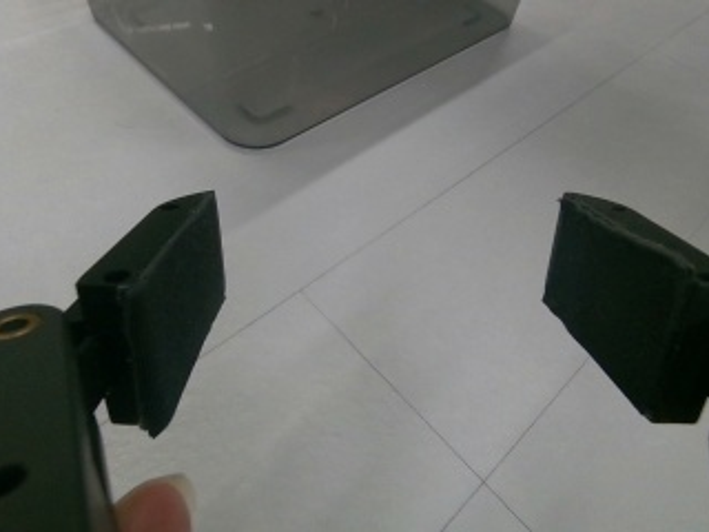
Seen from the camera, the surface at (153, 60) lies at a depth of 25.9 cm.
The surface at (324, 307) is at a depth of 18.6 cm.
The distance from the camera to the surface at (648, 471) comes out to 16.3 cm.
